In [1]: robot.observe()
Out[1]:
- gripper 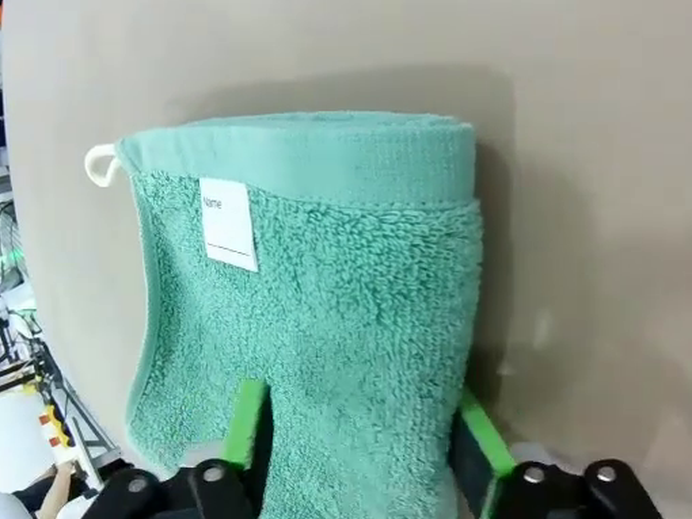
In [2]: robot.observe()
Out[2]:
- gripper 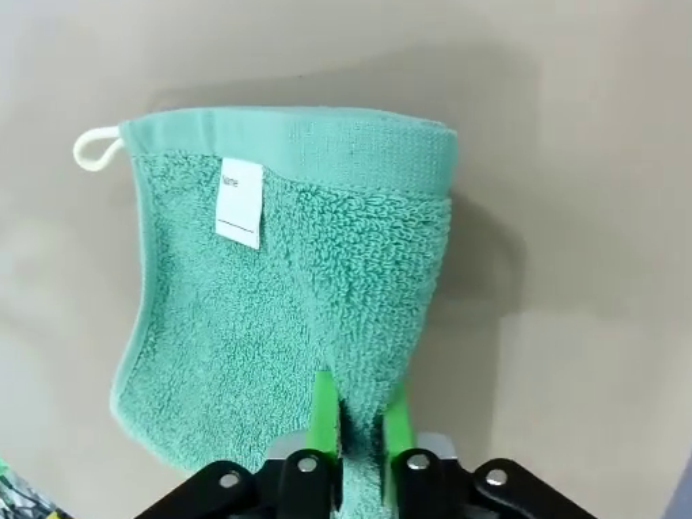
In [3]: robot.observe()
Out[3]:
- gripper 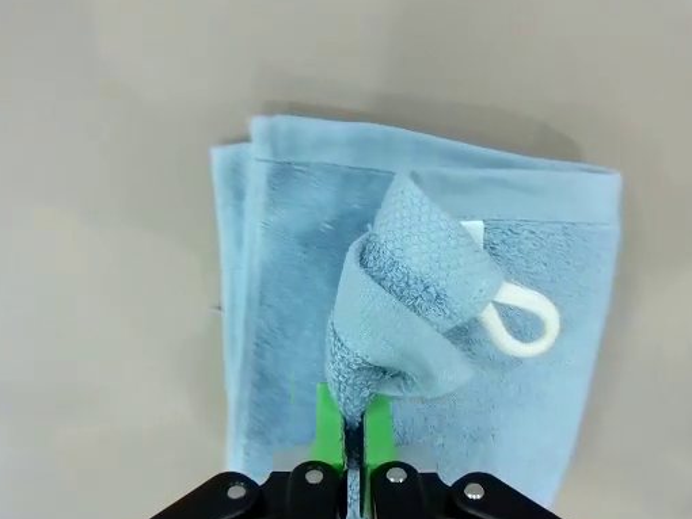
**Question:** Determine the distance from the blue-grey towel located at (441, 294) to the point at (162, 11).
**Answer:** 16.4 cm

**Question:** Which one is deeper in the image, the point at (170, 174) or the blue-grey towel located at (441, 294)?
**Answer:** the point at (170, 174)

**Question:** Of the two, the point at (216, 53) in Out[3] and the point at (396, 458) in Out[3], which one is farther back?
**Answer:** the point at (216, 53) in Out[3]

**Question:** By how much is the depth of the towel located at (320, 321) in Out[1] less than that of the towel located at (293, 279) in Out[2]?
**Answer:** 3.3 cm

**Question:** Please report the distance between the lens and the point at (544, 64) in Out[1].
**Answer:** 10.2 cm

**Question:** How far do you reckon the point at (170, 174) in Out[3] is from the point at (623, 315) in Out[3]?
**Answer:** 22.7 cm

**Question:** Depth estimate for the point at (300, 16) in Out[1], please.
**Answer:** 15.0 cm

